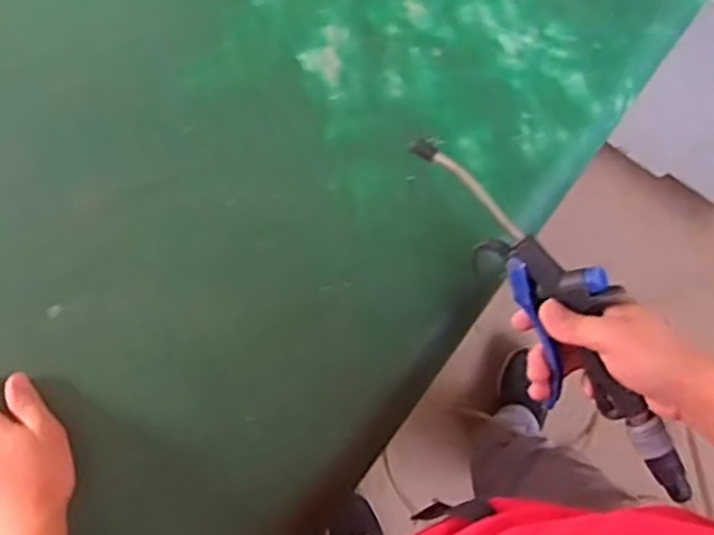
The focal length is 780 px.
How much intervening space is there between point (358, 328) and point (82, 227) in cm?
24.3

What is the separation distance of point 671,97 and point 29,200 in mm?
1127

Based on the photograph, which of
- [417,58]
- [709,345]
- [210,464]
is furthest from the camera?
[709,345]

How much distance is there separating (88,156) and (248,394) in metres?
0.242

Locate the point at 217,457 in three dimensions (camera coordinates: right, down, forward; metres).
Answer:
(-0.111, 0.151, 0.617)

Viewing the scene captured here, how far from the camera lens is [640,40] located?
74.6cm

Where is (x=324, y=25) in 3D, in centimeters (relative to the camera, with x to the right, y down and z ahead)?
(-3.0, -21.8, 70.2)

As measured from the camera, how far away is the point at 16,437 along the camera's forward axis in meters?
0.574

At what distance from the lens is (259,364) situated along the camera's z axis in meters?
0.630

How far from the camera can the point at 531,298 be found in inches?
23.15

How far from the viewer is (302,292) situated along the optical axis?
646 mm

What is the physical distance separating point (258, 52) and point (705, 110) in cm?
95.7

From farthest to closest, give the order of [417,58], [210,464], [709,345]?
[709,345] > [417,58] > [210,464]

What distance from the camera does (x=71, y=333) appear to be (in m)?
0.631

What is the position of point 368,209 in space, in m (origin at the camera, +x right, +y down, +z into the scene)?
(0.009, -0.050, 0.666)

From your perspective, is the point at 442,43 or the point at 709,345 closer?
the point at 442,43

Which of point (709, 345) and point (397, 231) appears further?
point (709, 345)

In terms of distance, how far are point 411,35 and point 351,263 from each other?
217mm

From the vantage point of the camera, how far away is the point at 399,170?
2.223ft

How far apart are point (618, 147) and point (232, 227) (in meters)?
1.164

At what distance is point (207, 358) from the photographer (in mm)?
629

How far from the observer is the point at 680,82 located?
1338 millimetres

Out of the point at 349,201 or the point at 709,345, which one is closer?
the point at 349,201
